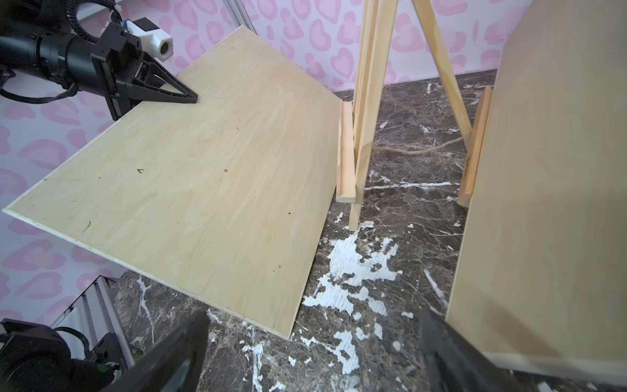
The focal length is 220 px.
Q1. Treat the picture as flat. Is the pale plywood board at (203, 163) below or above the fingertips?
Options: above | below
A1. above

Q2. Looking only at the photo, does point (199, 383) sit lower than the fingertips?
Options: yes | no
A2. yes

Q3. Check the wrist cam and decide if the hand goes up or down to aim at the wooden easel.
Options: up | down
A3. up

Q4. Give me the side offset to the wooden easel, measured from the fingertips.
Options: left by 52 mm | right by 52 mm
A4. right by 52 mm

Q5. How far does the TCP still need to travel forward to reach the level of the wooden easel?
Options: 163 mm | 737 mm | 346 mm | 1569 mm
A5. 163 mm

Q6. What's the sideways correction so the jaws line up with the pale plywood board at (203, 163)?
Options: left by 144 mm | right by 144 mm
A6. left by 144 mm

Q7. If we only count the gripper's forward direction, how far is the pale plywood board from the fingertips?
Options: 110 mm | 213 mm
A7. 213 mm

